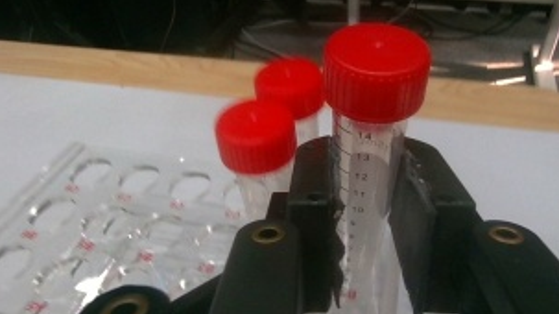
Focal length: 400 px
### Looking at this photo directly, which side of the picture is the red cap at (377, 54) on, right or left?
Right

### If the red cap at (377, 54) is towed to the right on screen, is it being pulled toward the red-capped test tube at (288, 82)?
No

### If the red cap at (377, 54) and the red-capped test tube were slid sideways until both sat on one line of sight from the camera, which would be hidden behind the other, the red cap at (377, 54) or the red-capped test tube?
The red-capped test tube

### If the arm drove the camera straight at either of the red-capped test tube or the red cap at (377, 54) at the same speed, which would leave more time to stop before impact?
The red-capped test tube

